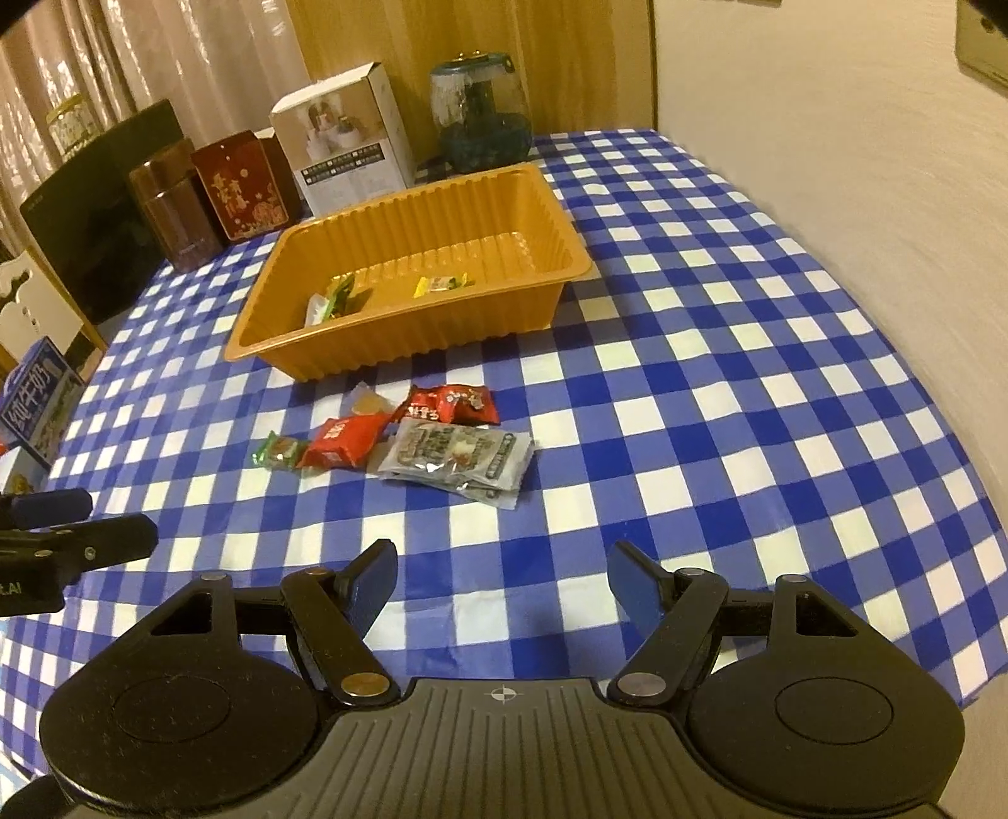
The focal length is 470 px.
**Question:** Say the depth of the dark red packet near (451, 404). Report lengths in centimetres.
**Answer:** 29.2cm

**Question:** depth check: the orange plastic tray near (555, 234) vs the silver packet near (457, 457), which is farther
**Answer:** the orange plastic tray

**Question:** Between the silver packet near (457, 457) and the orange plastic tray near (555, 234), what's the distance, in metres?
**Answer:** 0.189m

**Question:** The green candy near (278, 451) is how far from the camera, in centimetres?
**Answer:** 30.7cm

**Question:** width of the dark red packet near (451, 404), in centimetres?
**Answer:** 2.6cm

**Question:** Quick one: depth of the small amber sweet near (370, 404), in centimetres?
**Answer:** 32.0cm

